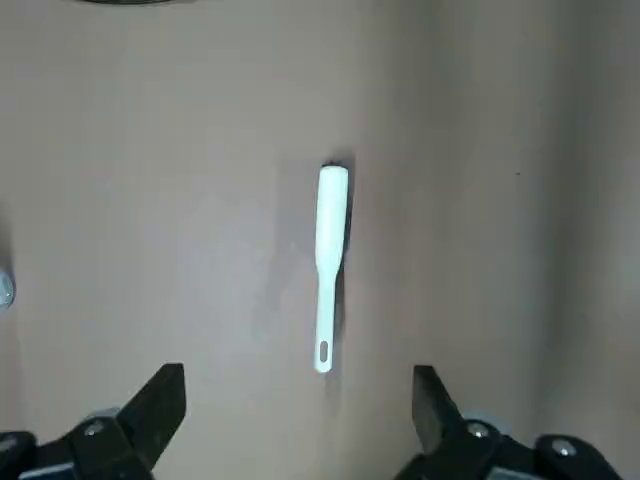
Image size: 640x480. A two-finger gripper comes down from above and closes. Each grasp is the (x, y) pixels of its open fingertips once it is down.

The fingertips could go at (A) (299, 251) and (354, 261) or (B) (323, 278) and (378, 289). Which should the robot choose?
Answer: A

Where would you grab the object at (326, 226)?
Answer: [[309, 261], [346, 264]]

